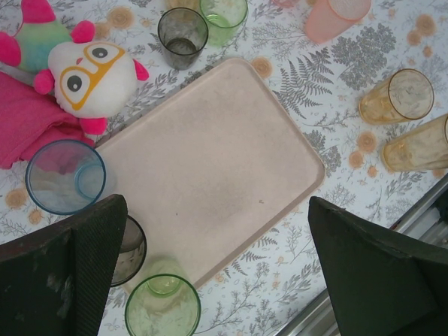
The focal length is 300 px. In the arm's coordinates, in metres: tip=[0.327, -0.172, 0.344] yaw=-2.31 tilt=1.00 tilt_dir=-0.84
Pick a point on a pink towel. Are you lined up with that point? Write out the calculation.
Pink towel: pixel (10, 126)
Where the gripper would land if it went straight down: (186, 200)
Gap right in the image: about -0.233 m
Gap up in the image: about 0.096 m
Image right, in the arm's axes = (cos(yaw), sin(yaw)) = (cos(-2.31), sin(-2.31)) = (-0.674, -0.739)
Image up, in the arm's axes = (-sin(yaw), cos(yaw)) = (0.739, -0.674)
Move = gap right * image right + gap up * image up = -0.233 * (-0.674, -0.739) + 0.096 * (0.739, -0.674) = (0.228, 0.107) m
New position = tip + move = (0.327, -0.172) + (0.228, 0.107) = (0.555, -0.065) m
Distance to move = sqrt(0.228^2 + 0.107^2) = 0.252 m
Lined up (within 0.02 m)? 0.252 >= 0.02, so no
